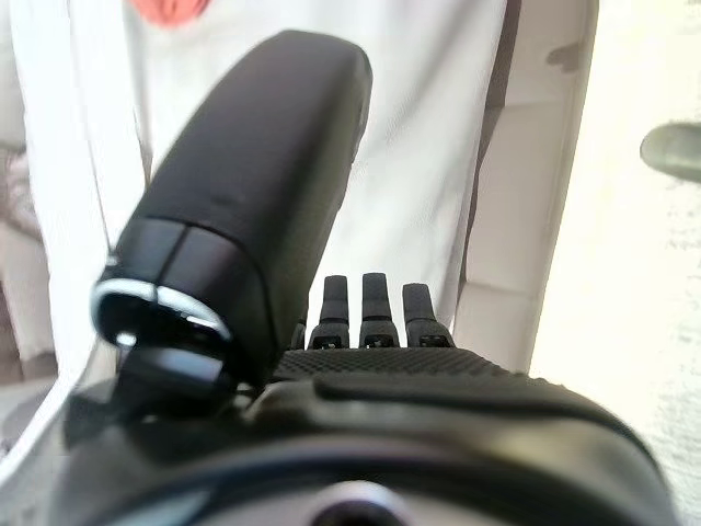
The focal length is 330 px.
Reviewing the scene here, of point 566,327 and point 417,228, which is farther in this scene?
point 566,327

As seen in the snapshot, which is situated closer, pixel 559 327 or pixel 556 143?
pixel 556 143

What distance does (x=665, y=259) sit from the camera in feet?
1.706

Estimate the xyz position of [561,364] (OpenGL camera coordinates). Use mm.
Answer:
(456, -199, -642)

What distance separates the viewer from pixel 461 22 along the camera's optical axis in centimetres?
34.6

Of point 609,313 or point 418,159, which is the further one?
point 609,313

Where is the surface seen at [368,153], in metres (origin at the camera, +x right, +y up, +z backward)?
(0.049, 0.118, -0.365)

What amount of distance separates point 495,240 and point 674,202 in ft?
1.044

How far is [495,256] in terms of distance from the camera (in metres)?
0.452

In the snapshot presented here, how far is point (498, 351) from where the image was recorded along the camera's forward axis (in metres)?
0.484

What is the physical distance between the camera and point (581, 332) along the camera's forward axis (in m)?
0.613

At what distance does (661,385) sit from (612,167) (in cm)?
36.8

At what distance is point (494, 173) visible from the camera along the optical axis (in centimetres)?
42.7

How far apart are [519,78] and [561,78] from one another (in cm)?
4.6

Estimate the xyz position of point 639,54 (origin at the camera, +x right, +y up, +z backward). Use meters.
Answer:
(0.489, 0.321, -0.508)

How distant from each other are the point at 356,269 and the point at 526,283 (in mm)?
242

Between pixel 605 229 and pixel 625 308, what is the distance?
138 mm

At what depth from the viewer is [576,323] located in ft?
2.023

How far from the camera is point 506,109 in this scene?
40.5 centimetres

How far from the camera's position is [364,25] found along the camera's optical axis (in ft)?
1.121

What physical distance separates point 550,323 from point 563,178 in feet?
1.142
